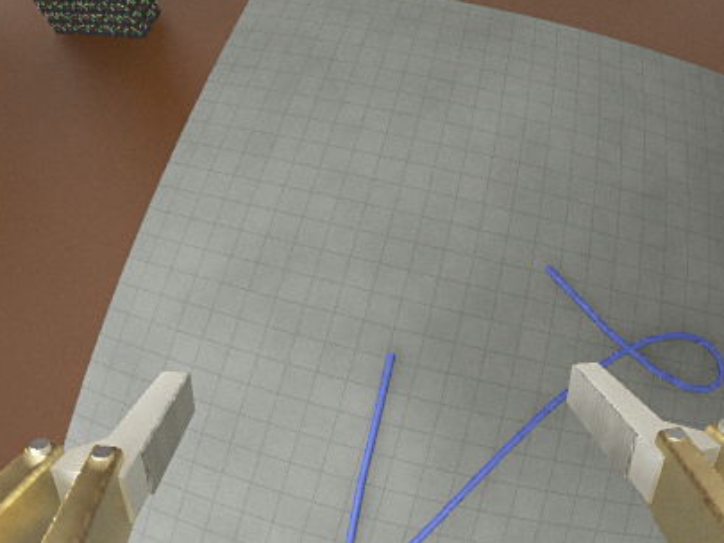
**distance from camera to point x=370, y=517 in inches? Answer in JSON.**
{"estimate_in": 9.0}

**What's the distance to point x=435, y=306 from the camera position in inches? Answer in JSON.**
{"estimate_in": 10.2}

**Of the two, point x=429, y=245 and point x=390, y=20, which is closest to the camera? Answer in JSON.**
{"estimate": "point x=429, y=245"}

